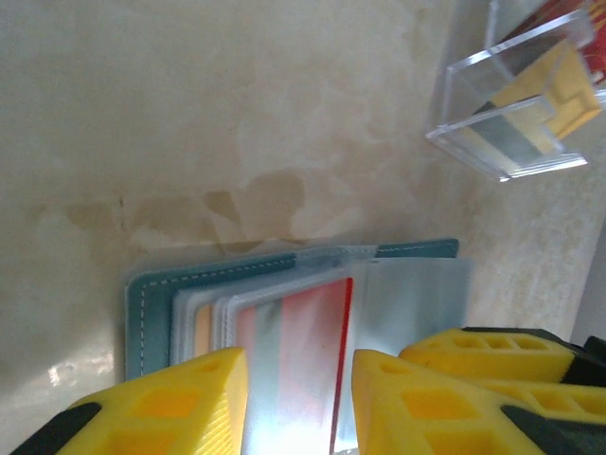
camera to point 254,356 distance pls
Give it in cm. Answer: around 12cm
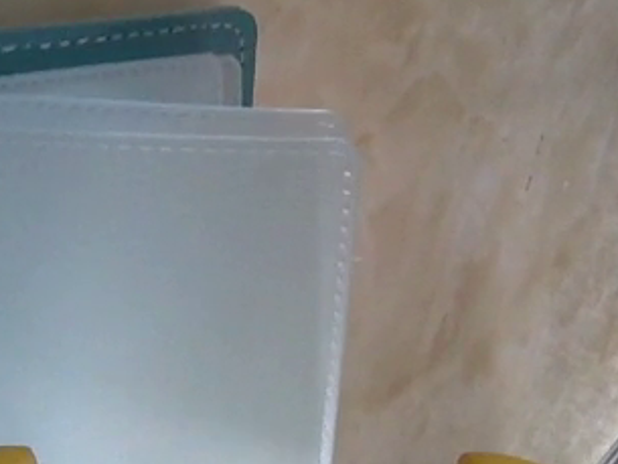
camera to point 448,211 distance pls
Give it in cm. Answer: around 24cm
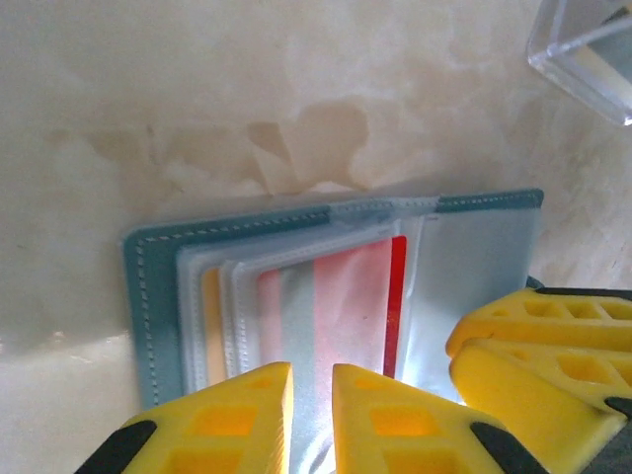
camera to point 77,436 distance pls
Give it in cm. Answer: around 10cm
